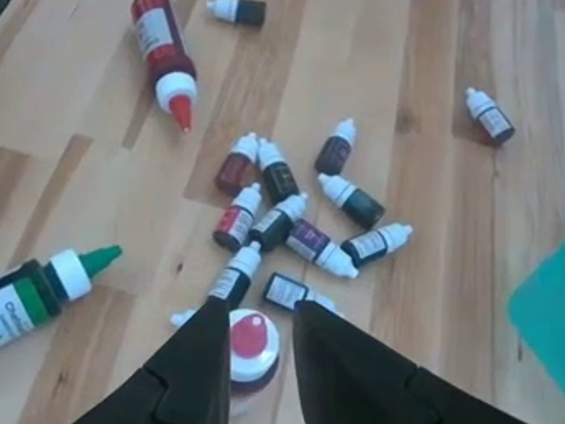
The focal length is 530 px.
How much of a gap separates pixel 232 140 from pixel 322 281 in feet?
0.39

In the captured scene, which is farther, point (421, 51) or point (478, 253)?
point (421, 51)

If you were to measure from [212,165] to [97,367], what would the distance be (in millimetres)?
155

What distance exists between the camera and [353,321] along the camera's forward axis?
13.07 inches

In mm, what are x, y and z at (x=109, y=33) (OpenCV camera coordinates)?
(-137, -141, 410)

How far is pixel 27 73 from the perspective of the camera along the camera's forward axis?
0.38 metres

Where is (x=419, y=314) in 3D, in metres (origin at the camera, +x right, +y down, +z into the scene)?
(0.083, 0.064, 0.344)

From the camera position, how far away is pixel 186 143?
372mm

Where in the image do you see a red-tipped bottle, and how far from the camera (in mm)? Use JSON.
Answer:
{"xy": [248, 339], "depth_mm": 208}

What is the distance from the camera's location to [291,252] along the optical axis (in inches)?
13.60

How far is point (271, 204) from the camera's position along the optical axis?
0.36m

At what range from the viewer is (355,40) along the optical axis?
0.46 metres

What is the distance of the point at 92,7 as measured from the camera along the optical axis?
421 mm

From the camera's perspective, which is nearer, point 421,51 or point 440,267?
point 440,267

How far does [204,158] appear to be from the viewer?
369 millimetres

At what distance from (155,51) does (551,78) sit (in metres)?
0.33

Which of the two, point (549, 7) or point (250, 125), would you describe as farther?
point (549, 7)

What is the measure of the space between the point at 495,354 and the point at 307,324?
0.28 m
